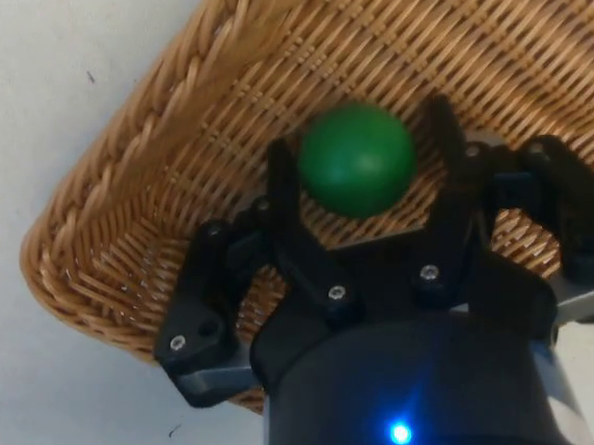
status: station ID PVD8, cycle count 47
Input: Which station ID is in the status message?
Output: The station ID is PVD8.
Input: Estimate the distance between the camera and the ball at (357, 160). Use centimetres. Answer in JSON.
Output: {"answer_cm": 21.6}
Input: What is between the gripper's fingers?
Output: a green ball
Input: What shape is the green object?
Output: It's round, like a ball.
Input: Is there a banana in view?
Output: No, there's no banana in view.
